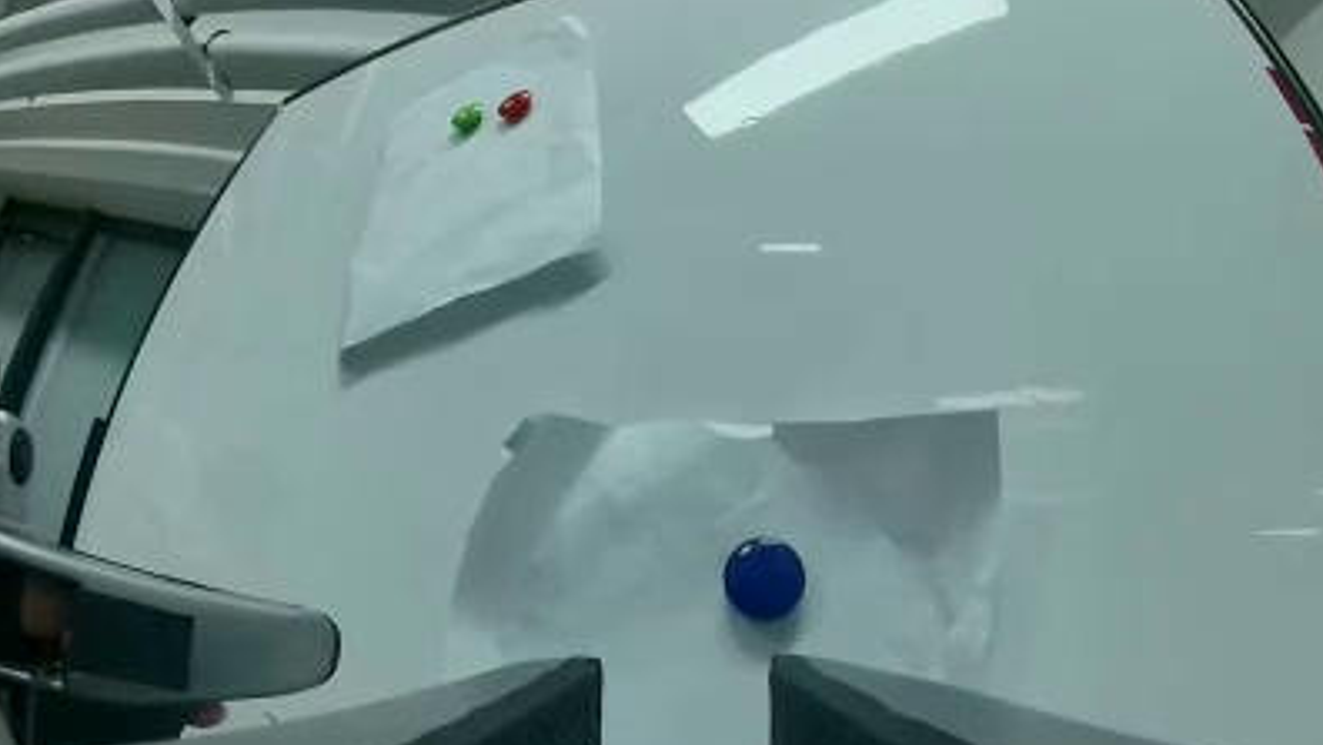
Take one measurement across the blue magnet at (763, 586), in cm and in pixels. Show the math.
True size ≈ 3.0 cm
Edges: (763, 539), (763, 623)
Size in the image = 623 - 539 = 84 px
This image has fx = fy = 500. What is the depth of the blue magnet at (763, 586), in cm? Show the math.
Distance = focal length · true size / size in the image = 500 · 3.0 / 84 = 17.9 cm
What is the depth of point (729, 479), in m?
0.198
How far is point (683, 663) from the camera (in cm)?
17.6
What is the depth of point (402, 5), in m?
0.733
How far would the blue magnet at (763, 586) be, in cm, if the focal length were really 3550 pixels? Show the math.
Distance = focal length · true size / size in the image = 3550 · 3.0 / 84 = 126.8 cm
